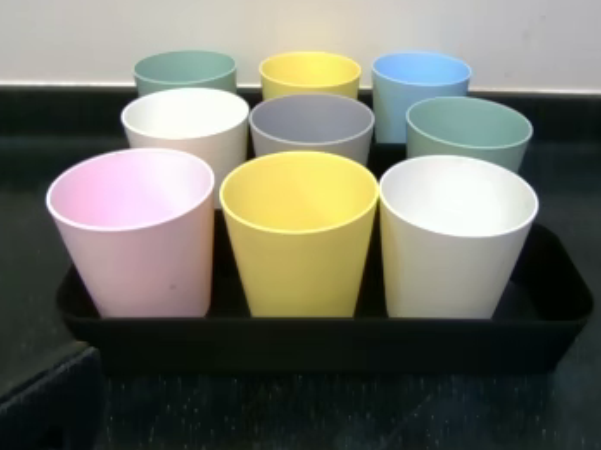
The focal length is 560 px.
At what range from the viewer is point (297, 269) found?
24.9 cm

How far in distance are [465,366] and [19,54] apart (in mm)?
426

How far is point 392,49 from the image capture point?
1.514 feet

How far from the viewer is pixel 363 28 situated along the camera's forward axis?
45.3 centimetres

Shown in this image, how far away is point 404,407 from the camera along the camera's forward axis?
26.4 cm

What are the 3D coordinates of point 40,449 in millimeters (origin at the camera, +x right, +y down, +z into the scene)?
(-41, 36, 93)

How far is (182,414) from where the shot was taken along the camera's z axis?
26.5cm

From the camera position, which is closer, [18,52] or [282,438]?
[282,438]

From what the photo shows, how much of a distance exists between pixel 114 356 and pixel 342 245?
12.3cm

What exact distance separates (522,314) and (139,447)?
21.1 cm

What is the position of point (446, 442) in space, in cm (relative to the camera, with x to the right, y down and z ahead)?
(6.6, 9.8, 24.8)

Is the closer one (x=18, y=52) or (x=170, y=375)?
(x=170, y=375)

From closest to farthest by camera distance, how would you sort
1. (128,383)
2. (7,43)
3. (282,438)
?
(282,438)
(128,383)
(7,43)

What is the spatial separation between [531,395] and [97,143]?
1.300ft

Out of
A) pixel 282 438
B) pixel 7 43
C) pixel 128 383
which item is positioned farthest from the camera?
pixel 7 43

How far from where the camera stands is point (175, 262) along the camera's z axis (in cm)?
25.4

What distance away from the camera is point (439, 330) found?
25.8cm

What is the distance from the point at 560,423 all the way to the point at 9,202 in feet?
1.278

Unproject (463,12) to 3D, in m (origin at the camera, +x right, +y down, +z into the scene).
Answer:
(0.134, -0.174, 0.445)

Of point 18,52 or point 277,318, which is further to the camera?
point 18,52

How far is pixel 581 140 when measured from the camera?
19.26 inches

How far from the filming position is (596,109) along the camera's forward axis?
0.473 metres

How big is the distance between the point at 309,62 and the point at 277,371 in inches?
9.71
